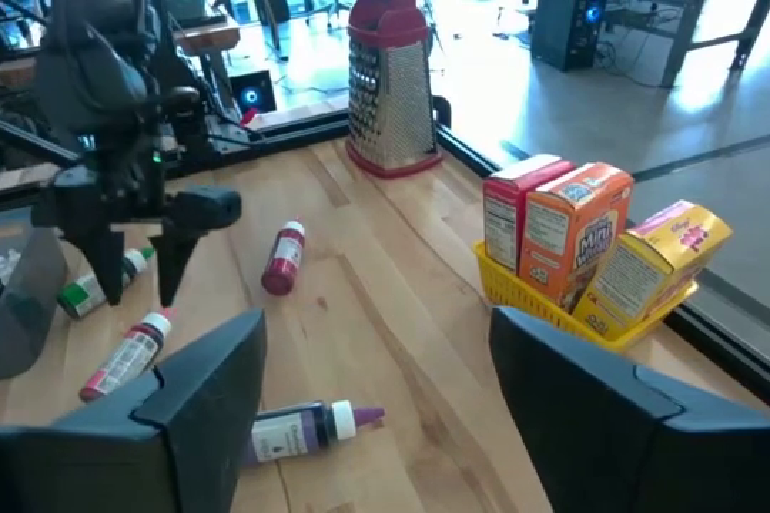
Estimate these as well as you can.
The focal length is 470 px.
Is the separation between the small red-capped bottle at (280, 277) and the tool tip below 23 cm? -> nope
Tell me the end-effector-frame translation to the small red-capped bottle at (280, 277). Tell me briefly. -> Go 78 mm left, 137 mm down and 344 mm forward.
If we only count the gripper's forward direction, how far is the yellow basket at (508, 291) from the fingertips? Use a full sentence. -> Projected onto the approach axis, the distance from the fingertips to the yellow basket at (508, 291) comes to 287 mm.
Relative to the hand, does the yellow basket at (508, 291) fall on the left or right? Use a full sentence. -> To line up with the yellow basket at (508, 291), the gripper must shift right.
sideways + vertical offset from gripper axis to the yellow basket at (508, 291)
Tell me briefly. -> The gripper should go 137 mm right and 126 mm down.
